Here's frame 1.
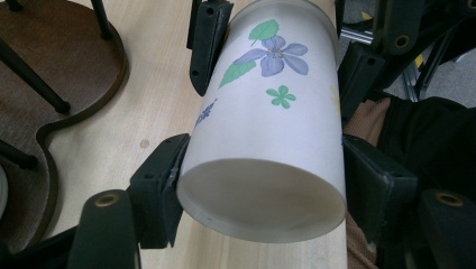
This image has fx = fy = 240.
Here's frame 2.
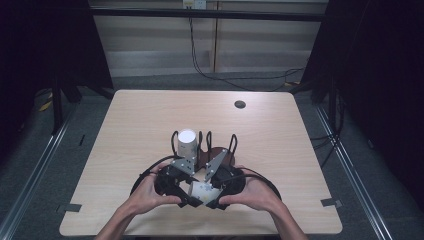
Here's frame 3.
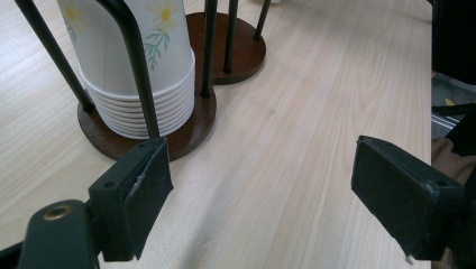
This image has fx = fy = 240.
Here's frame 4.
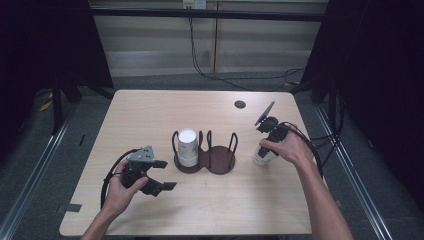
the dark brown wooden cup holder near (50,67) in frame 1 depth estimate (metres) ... 0.162
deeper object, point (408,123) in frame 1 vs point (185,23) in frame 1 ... point (408,123) in frame 1
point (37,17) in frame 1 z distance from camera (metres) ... 0.175
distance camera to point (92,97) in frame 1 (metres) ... 0.161
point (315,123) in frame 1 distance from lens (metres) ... 0.063
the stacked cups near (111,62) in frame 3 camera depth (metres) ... 0.123
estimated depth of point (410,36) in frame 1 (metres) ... 0.087
